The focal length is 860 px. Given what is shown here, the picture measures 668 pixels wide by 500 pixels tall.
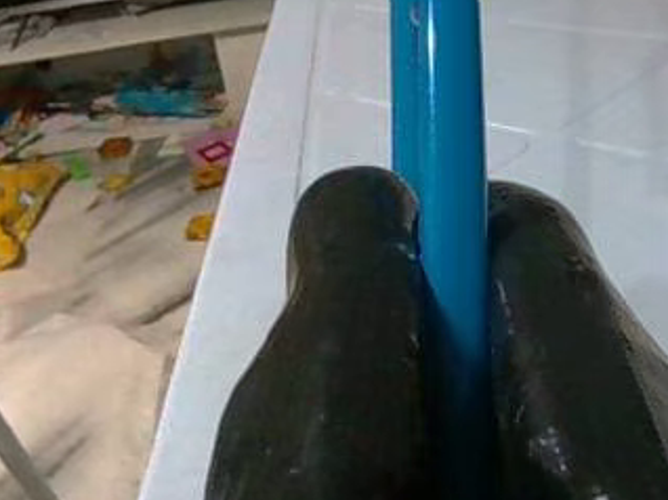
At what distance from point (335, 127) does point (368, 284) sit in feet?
0.98

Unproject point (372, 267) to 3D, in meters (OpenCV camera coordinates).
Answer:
(0.003, 0.002, 0.074)

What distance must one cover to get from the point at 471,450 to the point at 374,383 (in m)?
0.01

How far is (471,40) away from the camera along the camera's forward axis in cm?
8.7

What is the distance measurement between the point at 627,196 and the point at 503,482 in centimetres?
23.4

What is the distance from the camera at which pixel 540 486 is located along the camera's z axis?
6.1cm

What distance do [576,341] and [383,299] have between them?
0.02 meters

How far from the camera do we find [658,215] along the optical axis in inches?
10.60

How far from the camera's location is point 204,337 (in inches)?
10.02

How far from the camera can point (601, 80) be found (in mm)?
364

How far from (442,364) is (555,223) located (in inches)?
0.75

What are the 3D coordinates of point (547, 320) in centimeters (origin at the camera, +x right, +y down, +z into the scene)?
(1.7, 0.6, 6.9)

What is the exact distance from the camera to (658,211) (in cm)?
27.0

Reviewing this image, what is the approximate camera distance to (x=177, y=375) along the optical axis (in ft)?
0.80

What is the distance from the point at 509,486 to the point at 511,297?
1.6 centimetres

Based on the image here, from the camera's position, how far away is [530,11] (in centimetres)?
45.3

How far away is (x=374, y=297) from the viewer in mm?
70

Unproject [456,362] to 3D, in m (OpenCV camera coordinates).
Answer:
(0.011, 0.009, 0.073)
